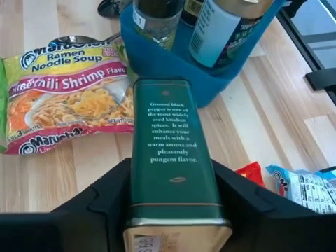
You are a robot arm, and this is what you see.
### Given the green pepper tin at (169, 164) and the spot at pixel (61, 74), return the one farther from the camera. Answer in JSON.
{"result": "spot at pixel (61, 74)"}

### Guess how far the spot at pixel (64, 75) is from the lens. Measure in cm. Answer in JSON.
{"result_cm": 20.6}

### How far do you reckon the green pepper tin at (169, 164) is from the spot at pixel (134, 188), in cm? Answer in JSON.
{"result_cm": 1.4}

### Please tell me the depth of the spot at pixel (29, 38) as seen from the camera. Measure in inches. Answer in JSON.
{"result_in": 10.7}

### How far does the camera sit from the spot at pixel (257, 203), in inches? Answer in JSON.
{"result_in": 2.5}

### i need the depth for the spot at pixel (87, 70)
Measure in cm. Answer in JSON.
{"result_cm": 21.3}

